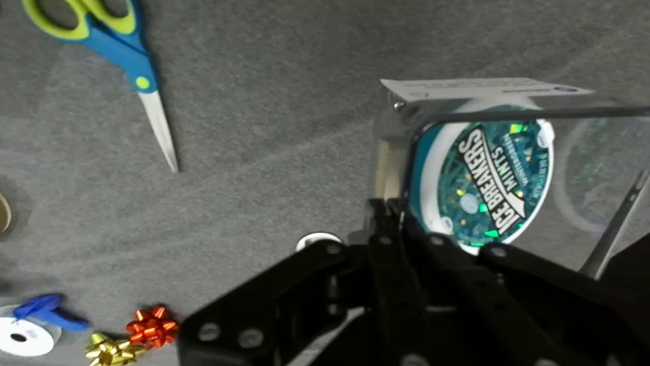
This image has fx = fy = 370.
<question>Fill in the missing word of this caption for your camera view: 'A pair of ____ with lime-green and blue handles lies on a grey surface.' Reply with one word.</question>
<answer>Scissors</answer>
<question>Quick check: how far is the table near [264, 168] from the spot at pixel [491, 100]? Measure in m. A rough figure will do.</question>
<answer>The table near [264, 168] and the spot at pixel [491, 100] are 0.24 m apart.</answer>
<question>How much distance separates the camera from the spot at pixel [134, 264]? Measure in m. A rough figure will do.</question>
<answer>Looking through the camera, the spot at pixel [134, 264] is about 0.43 m away.</answer>
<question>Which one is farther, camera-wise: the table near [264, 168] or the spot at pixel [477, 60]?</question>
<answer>Between the table near [264, 168] and the spot at pixel [477, 60], the greater distance from the camera belongs to the table near [264, 168].</answer>
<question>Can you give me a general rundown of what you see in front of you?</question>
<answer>I'm looking down at a grey surface, with my dark gripper at the bottom of the view next to a clear container with a teal-labelled mints package showing through it. Scissors lie at the upper left, and a red bow, a gold bow and a white spool with something blue beside it are at the lower left. A few other items are only partly visible, including a small round object near the gripper.</answer>
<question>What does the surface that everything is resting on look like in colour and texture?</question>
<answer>Mottled grey, like felt or carpet</answer>
